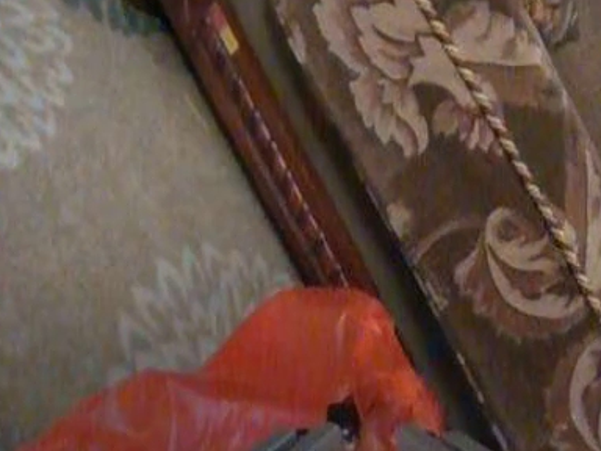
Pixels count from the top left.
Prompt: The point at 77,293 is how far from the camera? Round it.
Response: Close to 60 cm.

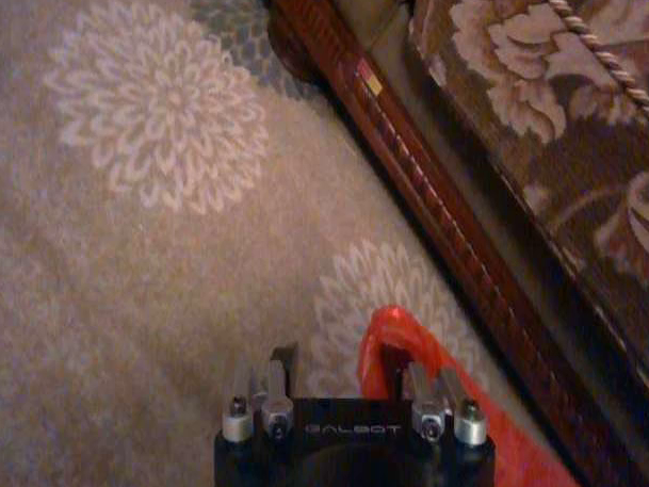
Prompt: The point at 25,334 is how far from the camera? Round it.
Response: Close to 36 cm.

